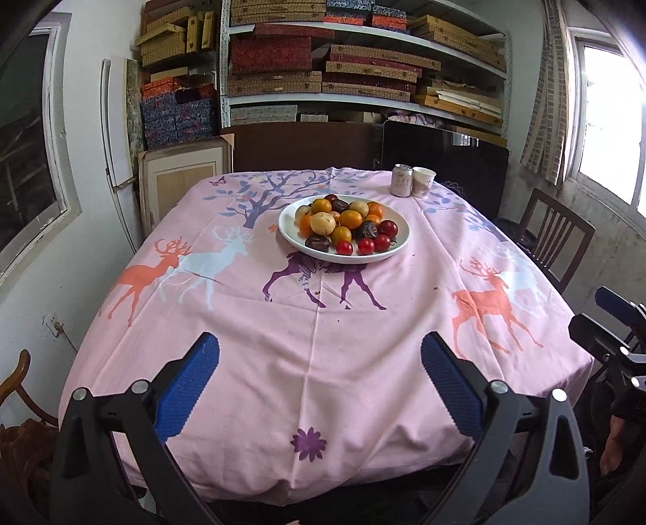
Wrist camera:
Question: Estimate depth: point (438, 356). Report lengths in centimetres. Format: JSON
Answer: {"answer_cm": 9}

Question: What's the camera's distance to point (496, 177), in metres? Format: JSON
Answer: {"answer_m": 1.33}

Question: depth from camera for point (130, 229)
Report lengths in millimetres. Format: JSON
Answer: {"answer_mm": 1246}

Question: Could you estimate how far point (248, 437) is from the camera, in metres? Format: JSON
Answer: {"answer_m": 0.18}

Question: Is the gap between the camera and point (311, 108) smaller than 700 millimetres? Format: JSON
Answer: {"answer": false}

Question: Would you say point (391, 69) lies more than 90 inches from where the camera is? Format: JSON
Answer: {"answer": false}

